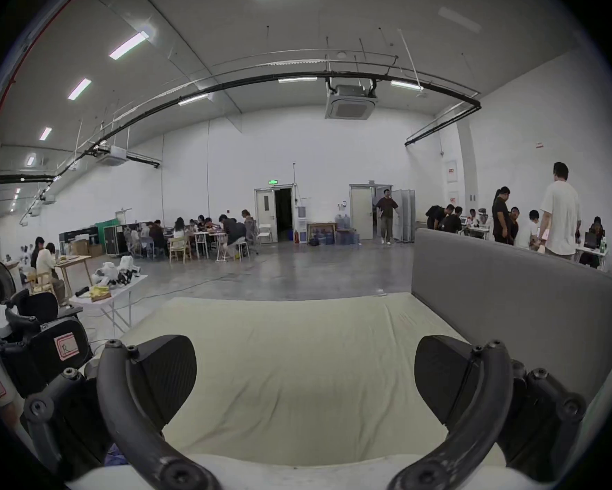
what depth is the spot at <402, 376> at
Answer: 61.5 cm
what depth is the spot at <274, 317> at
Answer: 118.6 cm
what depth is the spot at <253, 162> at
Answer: 667.4 cm
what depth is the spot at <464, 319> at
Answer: 74.8 cm
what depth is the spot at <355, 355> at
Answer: 78.8 cm
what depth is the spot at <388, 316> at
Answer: 108.7 cm
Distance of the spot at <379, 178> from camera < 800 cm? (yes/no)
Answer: yes
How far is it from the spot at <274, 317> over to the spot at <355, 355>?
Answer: 58.2 cm
